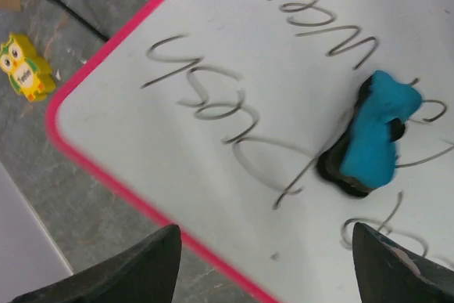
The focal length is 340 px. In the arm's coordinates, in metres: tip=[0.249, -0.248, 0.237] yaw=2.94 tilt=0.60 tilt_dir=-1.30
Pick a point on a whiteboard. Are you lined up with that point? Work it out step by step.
Whiteboard: at (201, 156)
Going straight down, the gripper lands at: (297, 182)
Gap right in the picture ≈ -0.058 m
Gap up in the picture ≈ 0.017 m
Picture right, in the arm's axes = (cos(yaw), sin(yaw)) = (cos(2.94), sin(2.94)) = (-0.980, 0.200)
Picture up, in the arm's axes = (-sin(yaw), cos(yaw)) = (-0.200, -0.980)
Move = gap right × picture right + gap up × picture up = -0.058 × (-0.980, 0.200) + 0.017 × (-0.200, -0.980) = (0.053, -0.028) m
Target = tip + move = (0.249, -0.248) + (0.053, -0.028) = (0.302, -0.276) m
Distance to move = √(0.053² + (-0.028)²) = 0.060 m
Lined up (within 0.02 m)? 0.060 ≥ 0.02, so no
